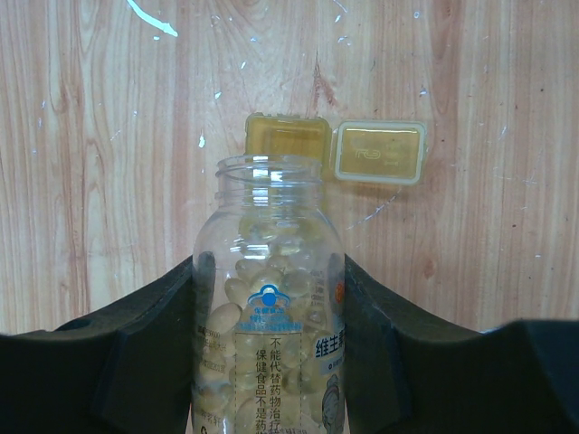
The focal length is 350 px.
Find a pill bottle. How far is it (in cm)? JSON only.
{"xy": [268, 334], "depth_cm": 9.4}
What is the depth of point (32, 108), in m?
0.197
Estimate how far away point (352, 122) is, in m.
0.166
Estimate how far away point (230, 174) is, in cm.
11.0
